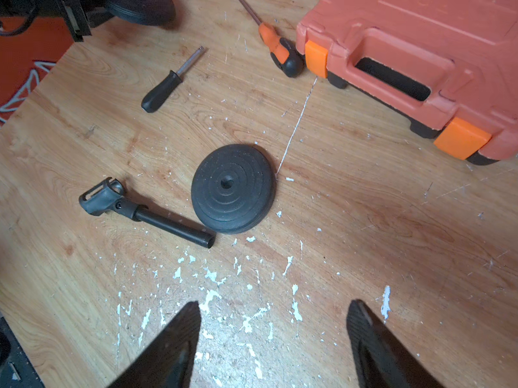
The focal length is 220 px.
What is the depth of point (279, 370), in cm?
22.0
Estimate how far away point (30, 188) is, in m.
0.37
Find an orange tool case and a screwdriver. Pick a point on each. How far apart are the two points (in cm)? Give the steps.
Orange tool case: at (475, 66), depth ~ 21.2 cm
Screwdriver: at (153, 100), depth ~ 35.5 cm
Gap across the image ~ 39.5 cm
Depth gap = 35.5 - 21.2 = 14.3 cm
Distance = sqrt(gap across the image**2 + depth gap**2) = sqrt(39.5**2 + 14.3**2) = 42.0 cm
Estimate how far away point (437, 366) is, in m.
0.20
